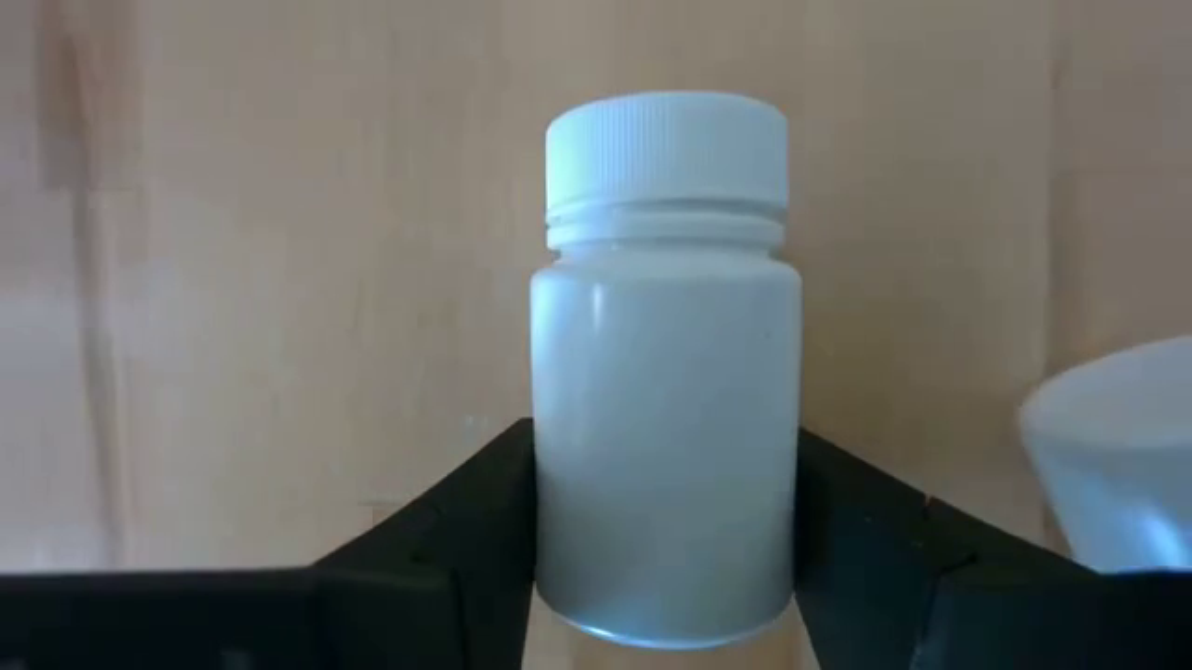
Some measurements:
Q1. How far from the camera would you say the cap at <663, 146> is? No need to be exact.
A1. 0.08 m

Q2. What's your best estimate of how long the cap at <663, 146> is? No need to be exact.
A2. 0.03 m

Q3. Distance, the white jar at <663, 322> to the cap at <663, 146>? No need to be exact.
A3. 0.02 m

